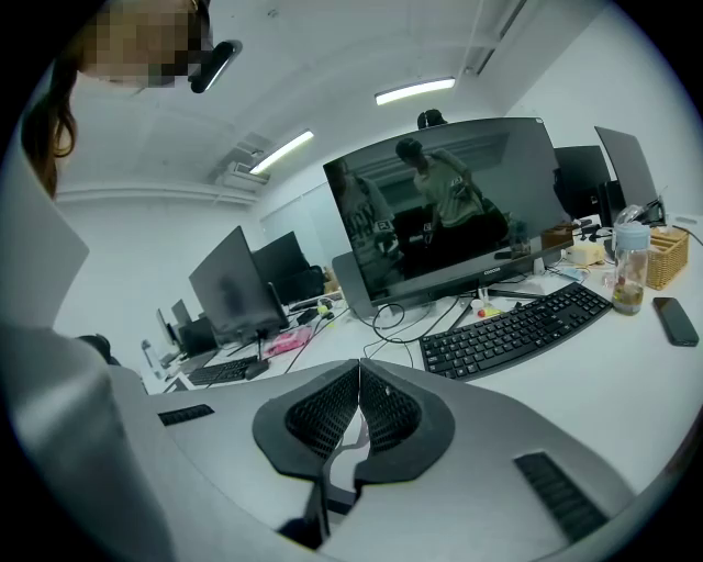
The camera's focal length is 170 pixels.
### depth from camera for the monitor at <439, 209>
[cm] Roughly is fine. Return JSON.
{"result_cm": 32}

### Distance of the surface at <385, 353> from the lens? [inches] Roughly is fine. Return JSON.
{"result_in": 15}

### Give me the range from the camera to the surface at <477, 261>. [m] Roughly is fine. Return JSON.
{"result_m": 0.33}

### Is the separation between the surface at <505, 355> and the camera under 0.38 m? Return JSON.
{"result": true}

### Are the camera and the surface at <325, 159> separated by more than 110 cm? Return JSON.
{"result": true}

